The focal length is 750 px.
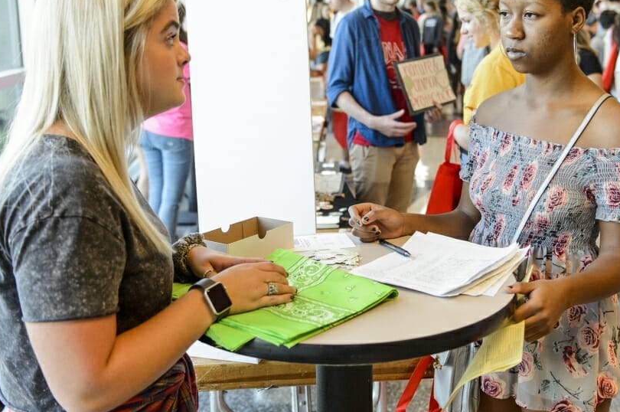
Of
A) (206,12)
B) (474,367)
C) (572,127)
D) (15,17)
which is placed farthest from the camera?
(15,17)

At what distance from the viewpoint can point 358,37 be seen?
3.69 m

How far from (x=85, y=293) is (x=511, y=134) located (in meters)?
1.03

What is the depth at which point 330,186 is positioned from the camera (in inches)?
150

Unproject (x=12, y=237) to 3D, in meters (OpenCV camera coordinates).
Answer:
(-0.40, 0.04, 1.03)

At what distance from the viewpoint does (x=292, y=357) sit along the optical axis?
3.69 ft

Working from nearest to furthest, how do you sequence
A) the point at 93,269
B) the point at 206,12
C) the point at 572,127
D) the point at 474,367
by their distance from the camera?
the point at 93,269 < the point at 474,367 < the point at 572,127 < the point at 206,12

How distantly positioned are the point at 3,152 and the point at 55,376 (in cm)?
36

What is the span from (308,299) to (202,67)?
1.19m

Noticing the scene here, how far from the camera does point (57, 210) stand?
3.34 ft

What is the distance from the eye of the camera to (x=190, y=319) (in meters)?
1.15

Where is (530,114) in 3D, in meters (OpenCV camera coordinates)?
(0.49, -0.20, 1.66)

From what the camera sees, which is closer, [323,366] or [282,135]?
[323,366]

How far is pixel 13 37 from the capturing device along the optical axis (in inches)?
175

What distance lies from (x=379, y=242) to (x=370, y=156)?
2.13 metres

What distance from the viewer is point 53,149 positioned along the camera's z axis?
1.07 meters

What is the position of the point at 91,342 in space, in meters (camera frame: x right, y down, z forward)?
(-0.29, 0.18, 1.02)

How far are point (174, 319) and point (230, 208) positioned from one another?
1.21m

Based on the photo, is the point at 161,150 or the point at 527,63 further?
the point at 161,150

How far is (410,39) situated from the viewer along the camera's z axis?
3861 millimetres

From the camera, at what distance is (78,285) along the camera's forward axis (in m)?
1.01

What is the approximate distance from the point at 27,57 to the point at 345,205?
251 cm

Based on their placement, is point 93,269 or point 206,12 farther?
point 206,12
